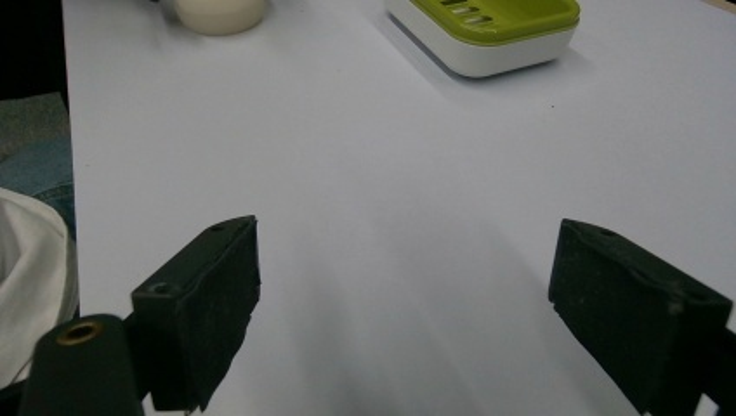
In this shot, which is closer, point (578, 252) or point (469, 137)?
point (578, 252)

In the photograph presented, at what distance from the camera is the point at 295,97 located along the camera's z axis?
23.7cm

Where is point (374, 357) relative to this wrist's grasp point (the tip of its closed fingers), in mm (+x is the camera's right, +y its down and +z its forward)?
(-6, 48, 25)

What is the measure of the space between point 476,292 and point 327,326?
6.2 centimetres

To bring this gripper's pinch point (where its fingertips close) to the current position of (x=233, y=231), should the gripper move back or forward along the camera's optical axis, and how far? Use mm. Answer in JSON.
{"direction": "back", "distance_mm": 29}

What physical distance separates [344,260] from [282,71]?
0.509 ft

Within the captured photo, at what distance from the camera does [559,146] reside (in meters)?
0.209

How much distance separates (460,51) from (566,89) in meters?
0.076

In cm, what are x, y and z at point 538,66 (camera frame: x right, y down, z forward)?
(11.9, -9.8, 26.0)

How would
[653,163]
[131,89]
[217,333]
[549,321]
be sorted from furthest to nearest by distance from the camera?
[131,89] → [653,163] → [549,321] → [217,333]

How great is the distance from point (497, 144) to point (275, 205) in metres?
0.125

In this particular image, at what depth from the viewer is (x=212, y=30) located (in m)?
0.285

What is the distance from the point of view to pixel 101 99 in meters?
0.236

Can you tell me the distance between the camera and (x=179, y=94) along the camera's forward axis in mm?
239

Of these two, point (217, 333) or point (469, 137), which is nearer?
point (217, 333)

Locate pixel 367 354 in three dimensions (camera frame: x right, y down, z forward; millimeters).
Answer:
(0, 54, 138)

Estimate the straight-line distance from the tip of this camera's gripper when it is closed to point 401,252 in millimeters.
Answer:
55

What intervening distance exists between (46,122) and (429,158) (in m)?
1.206

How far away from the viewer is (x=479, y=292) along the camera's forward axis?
0.154 metres

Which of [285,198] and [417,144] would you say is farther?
[417,144]

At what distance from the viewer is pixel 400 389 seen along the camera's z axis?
13.0 centimetres

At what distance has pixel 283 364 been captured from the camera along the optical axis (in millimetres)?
135

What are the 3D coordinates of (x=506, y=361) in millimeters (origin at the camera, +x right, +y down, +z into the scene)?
(50, 56, 136)

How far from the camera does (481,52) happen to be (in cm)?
22.9

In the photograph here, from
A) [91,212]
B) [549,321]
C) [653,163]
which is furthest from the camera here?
[653,163]

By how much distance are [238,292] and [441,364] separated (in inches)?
3.38

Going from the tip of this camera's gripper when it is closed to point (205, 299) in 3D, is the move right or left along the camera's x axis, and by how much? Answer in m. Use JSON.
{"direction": "left", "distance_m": 0.038}
